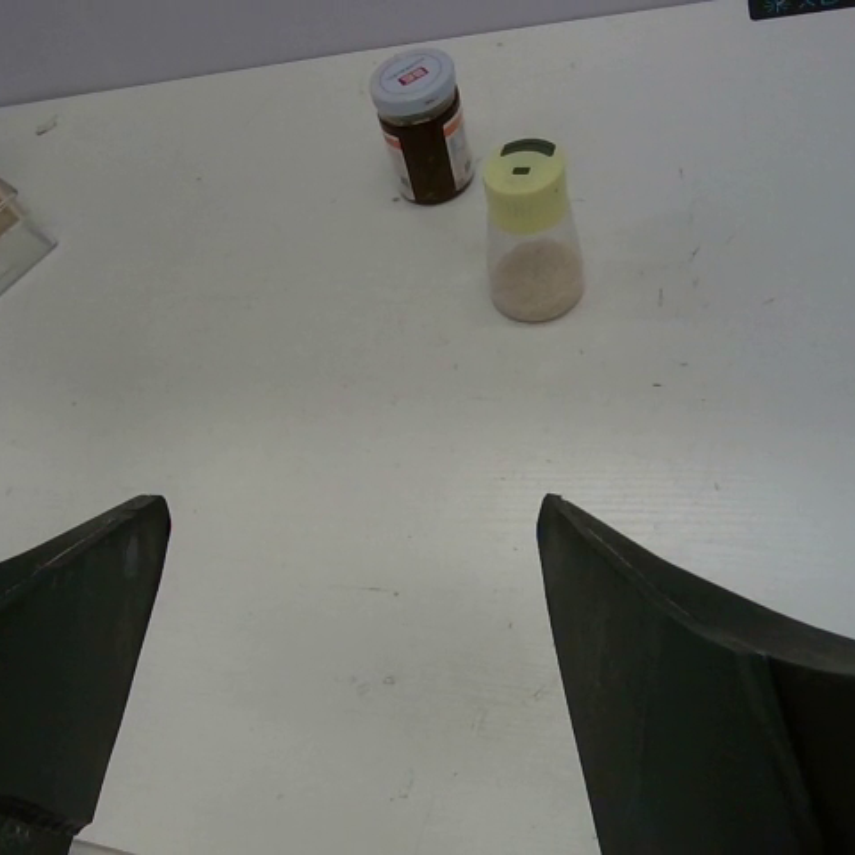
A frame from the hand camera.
Question: What is the real-world size of the jar seen at (417, 98) at its longest in mm? No need to be exact.
Answer: 106

Question: Could a parallel gripper set to 100 mm close around the jar seen at (417, 98)?
Answer: Yes.

